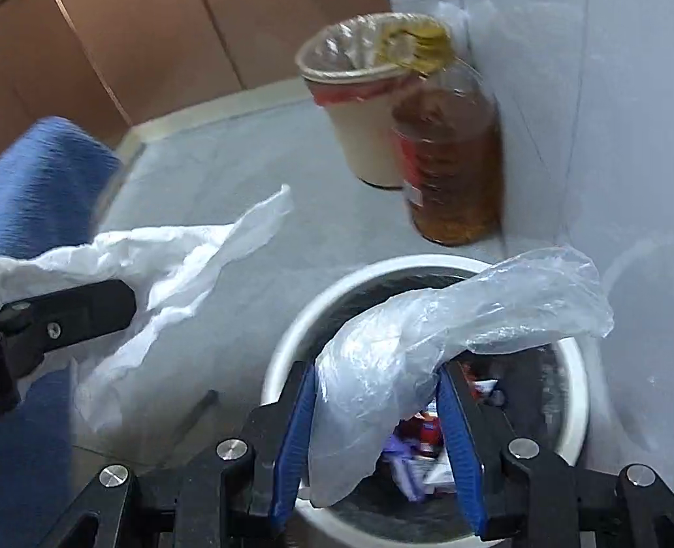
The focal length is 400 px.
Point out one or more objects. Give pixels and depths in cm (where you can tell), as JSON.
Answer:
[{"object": "clear plastic bag", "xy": [445, 334]}, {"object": "white bin", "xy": [573, 403], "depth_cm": 23.8}]

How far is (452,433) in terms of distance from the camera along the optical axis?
0.09 m

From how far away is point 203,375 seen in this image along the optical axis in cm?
66.0

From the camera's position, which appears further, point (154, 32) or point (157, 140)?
point (157, 140)

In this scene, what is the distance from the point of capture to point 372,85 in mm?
559

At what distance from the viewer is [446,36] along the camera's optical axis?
432 mm

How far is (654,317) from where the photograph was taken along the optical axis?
0.485 ft

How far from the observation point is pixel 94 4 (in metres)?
0.79

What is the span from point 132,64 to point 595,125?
1.22 m

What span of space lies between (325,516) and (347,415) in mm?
181

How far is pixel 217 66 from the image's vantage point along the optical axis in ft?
3.24

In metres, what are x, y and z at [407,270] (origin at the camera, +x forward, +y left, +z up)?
(0.349, -0.062, 0.003)

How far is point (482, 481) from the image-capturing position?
2.64 inches

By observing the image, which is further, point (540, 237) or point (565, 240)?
point (540, 237)

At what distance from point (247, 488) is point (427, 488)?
14.01 inches

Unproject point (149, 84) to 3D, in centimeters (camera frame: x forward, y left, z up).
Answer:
(103.1, 58.3, 56.8)

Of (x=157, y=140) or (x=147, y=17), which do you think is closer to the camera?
(x=147, y=17)

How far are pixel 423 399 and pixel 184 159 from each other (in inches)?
45.39
